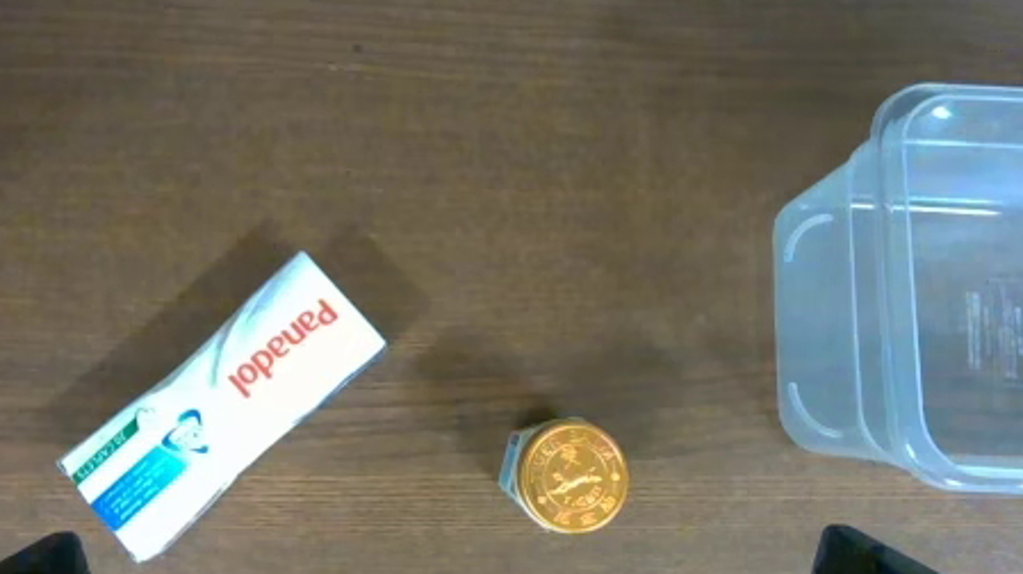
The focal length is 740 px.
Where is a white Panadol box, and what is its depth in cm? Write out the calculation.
Position in the image: (165, 456)
Endpoints: (100, 515), (348, 300)
Size in pixels = √((348 − 100)² + (515 − 300)²) = 328 px
Real size ≈ 11.9 cm
Distance from the camera = focal length × real size ÷ size in pixels = 740 × 11.9 ÷ 328 = 26.8 cm
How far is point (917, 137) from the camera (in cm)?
27.3
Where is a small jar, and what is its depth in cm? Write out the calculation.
Position in the image: (563, 468)
Endpoints: (563, 420), (563, 531)
Size in pixels = 531 − 420 = 111 px
Real size ≈ 3.9 cm
Distance from the camera = focal length × real size ÷ size in pixels = 740 × 3.9 ÷ 111 = 26.0 cm
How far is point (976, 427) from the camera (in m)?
0.327
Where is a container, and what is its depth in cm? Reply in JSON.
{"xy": [980, 251], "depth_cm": 34.0}
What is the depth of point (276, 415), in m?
0.280
